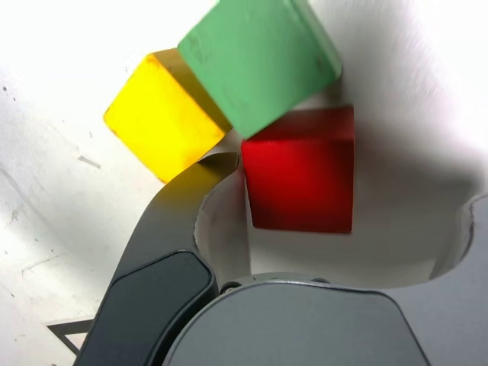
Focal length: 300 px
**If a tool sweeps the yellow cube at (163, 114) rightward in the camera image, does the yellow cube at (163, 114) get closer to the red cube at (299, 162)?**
yes

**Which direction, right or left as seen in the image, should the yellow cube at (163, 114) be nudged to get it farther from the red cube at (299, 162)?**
left

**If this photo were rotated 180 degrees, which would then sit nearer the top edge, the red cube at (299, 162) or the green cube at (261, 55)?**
the red cube

